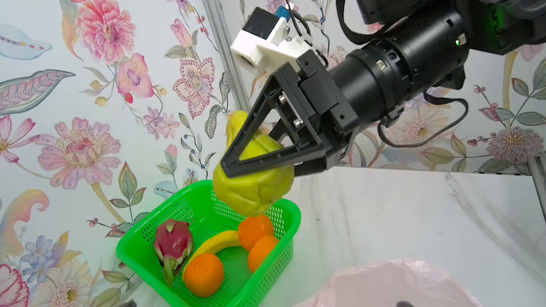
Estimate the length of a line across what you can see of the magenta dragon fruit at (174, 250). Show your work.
Actual span ≈ 7.6 cm
Opposite edges: (157, 255), (193, 246)
Apparent span = √((193 − 157)² + (255 − 246)²) = 37 px
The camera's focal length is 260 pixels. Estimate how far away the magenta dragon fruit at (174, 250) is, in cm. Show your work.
Depth = focal length × actual span / apparent span = 260 × 7.6 / 37 = 53.4 cm
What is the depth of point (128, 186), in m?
0.631
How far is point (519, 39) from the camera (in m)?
0.177
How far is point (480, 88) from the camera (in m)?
0.559
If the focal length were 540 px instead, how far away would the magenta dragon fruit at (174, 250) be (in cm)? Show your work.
Depth = focal length × actual span / apparent span = 540 × 7.6 / 37 = 110.9 cm
